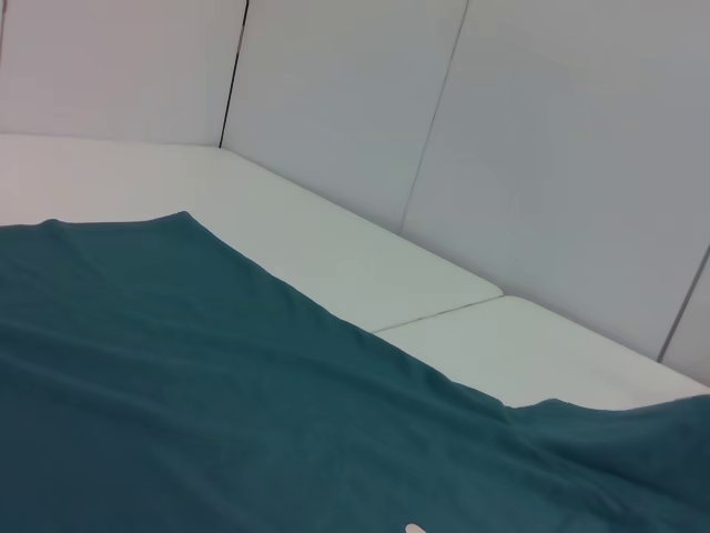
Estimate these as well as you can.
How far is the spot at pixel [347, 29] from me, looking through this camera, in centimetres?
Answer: Roughly 100.2 centimetres from the viewpoint.
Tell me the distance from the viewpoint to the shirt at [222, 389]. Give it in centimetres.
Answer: Depth: 47.0 centimetres.
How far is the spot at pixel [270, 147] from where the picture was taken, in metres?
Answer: I'd say 1.121 metres.
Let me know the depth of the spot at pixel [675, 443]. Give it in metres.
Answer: Around 0.502 metres.
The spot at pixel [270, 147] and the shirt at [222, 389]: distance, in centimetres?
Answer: About 71.3 centimetres, straight-line.
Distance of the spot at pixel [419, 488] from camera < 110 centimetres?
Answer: yes
